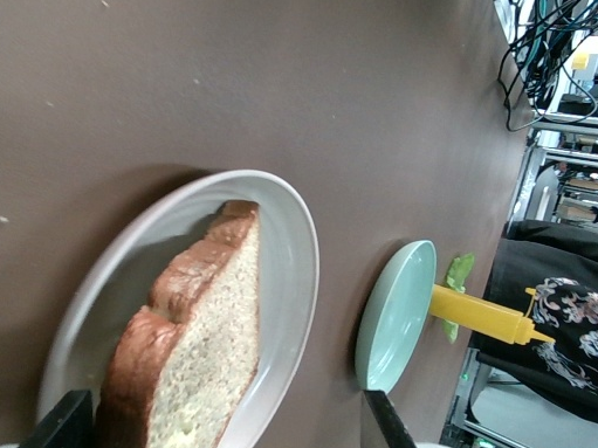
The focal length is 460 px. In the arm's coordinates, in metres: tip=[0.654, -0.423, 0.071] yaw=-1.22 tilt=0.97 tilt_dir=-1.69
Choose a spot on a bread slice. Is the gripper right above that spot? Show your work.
Bread slice: pixel (181, 367)
Spot straight below the gripper: (197, 379)
Offset right in the image: about -0.010 m
Offset up in the image: about 0.014 m
Image right, in the arm's axes = (cos(yaw), sin(yaw)) = (cos(-1.22), sin(-1.22)) = (0.344, -0.939)
Image up, in the arm's axes = (-sin(yaw), cos(yaw)) = (0.939, 0.344)
Move = offset right * image right + offset up * image up = -0.010 * (0.344, -0.939) + 0.014 * (0.939, 0.344) = (0.010, 0.014) m
Goal = tip + move = (0.654, -0.423) + (0.010, 0.014) = (0.664, -0.409) m
Distance to move = sqrt(0.010^2 + 0.014^2) = 0.017 m
Lined up (within 0.02 m)? 0.017 < 0.02, so yes
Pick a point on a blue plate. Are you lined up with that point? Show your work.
Blue plate: pixel (396, 312)
Spot straight below the gripper: (197, 379)
Offset right in the image: about 0.380 m
Offset up in the image: about -0.227 m, after correcting for the viewing angle (in raw pixels, the point is above the landing spot)
Image right, in the arm's axes = (cos(yaw), sin(yaw)) = (cos(-1.22), sin(-1.22)) = (0.344, -0.939)
Image up, in the arm's axes = (-sin(yaw), cos(yaw)) = (0.939, 0.344)
Move = offset right * image right + offset up * image up = 0.380 * (0.344, -0.939) + (-0.227) * (0.939, 0.344) = (-0.082, -0.435) m
Goal = tip + move = (0.654, -0.423) + (-0.082, -0.435) = (0.572, -0.858) m
Distance to move = sqrt((-0.082)^2 + (-0.435)^2) = 0.443 m
Lined up (within 0.02 m)? 0.443 >= 0.02, so no
